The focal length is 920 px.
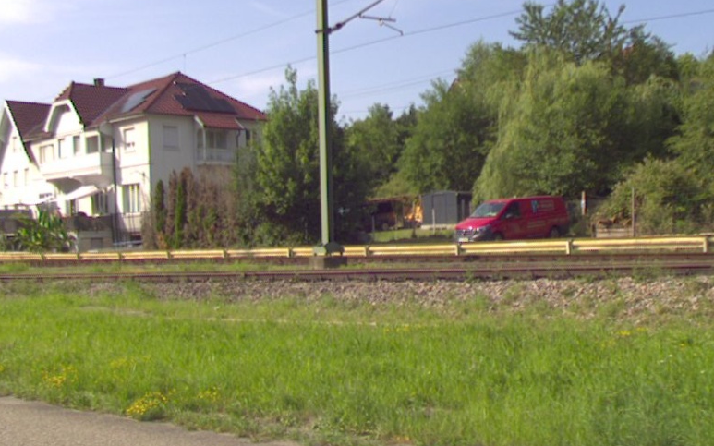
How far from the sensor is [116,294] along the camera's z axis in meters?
20.1

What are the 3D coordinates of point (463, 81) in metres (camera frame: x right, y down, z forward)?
(6.92, -8.99, 60.74)

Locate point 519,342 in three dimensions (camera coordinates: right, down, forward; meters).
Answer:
(1.74, 1.24, 9.83)

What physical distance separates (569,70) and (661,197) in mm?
13250

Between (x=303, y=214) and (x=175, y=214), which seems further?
(x=175, y=214)

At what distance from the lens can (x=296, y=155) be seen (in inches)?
1559

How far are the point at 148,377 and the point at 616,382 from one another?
5117mm

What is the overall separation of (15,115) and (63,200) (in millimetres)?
11221

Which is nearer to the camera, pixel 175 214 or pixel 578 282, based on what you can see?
pixel 578 282

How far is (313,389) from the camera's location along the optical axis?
8.91 metres

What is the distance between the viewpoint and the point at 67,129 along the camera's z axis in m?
64.2

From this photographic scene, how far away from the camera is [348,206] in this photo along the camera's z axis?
40.5m

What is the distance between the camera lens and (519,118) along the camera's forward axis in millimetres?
44973

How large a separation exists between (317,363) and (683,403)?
419 cm

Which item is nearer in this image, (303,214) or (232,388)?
(232,388)

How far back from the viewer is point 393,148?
227ft

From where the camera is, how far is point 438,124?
186 ft

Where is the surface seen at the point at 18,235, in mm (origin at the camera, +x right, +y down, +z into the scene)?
(-22767, 844, 62105)

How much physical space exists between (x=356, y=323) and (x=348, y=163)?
2683 cm

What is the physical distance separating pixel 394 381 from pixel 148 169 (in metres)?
51.9

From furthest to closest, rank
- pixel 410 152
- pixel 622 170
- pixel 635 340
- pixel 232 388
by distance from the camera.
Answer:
pixel 410 152 → pixel 622 170 → pixel 635 340 → pixel 232 388

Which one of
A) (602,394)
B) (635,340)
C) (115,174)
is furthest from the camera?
(115,174)

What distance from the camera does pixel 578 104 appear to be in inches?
1560
